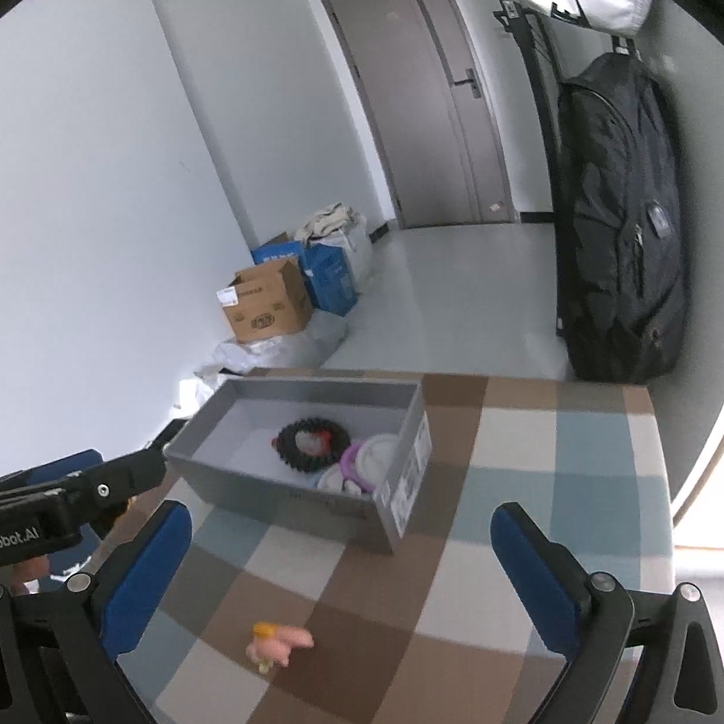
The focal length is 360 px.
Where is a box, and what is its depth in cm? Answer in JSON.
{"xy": [224, 453], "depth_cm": 31.1}
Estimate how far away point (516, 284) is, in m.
1.29
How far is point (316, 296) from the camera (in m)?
1.30
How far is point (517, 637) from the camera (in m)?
0.14
